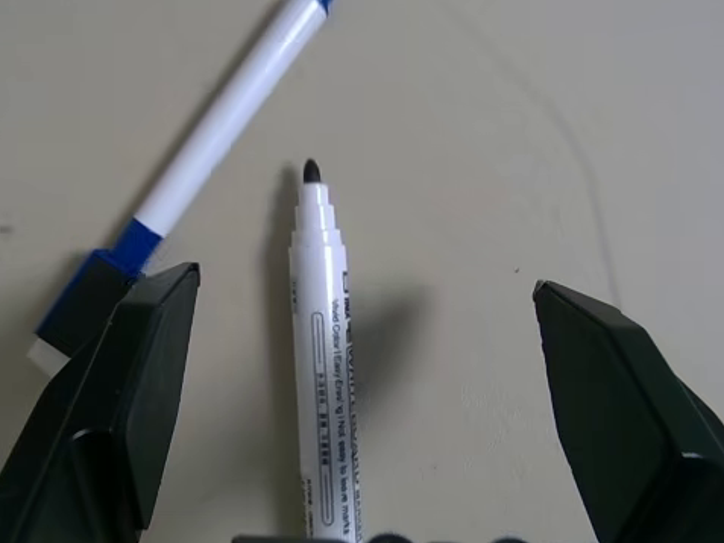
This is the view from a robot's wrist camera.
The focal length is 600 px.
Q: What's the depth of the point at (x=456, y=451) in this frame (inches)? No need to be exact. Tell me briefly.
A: I'd say 6 inches.
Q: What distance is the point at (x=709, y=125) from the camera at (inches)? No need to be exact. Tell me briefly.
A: 6 inches.
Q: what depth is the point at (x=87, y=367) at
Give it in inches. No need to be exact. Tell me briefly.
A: 3 inches from the camera.
